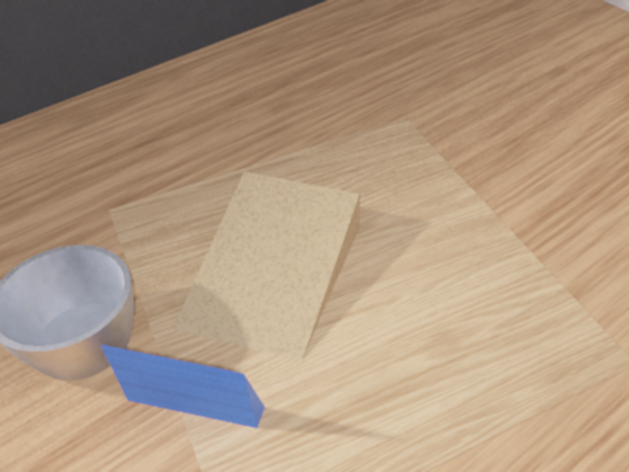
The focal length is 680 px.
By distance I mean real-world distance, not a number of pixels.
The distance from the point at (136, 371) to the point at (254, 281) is 13.1 cm.
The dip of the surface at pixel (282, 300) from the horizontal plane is 15 deg.
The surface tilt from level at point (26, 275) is 83 deg.
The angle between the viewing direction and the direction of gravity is 45 deg.
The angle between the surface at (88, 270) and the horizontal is 78 deg.
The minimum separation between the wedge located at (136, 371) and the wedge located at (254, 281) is 4.6 cm.
